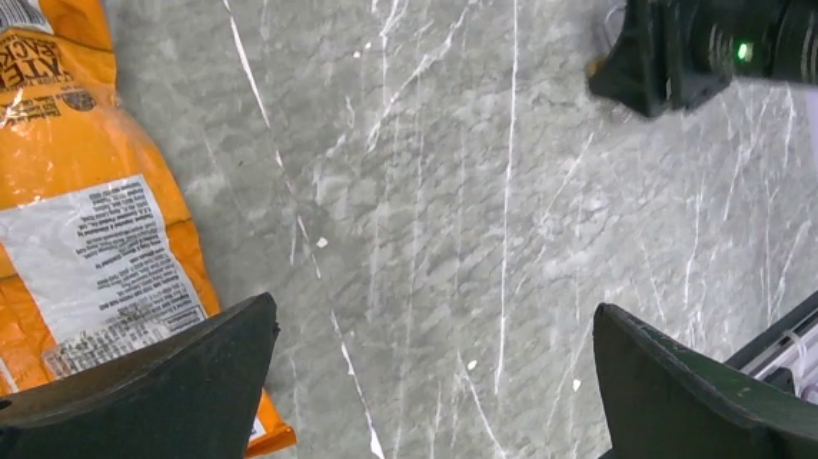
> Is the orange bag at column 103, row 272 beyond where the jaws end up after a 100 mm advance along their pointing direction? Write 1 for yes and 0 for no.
0
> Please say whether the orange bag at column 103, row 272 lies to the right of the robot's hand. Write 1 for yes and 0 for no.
0
